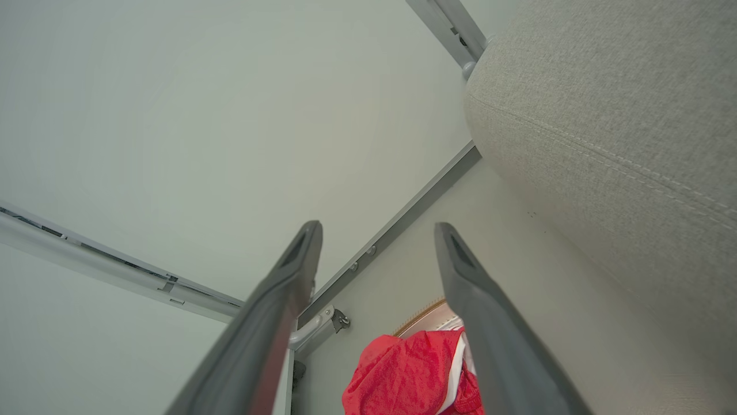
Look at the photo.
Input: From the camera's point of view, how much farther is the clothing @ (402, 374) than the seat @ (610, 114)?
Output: 23.1 cm
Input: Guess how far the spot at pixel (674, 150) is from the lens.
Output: 16.4 cm
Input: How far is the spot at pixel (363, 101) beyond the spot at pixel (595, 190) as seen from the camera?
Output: 45.8 cm
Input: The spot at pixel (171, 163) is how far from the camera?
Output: 69.5 cm
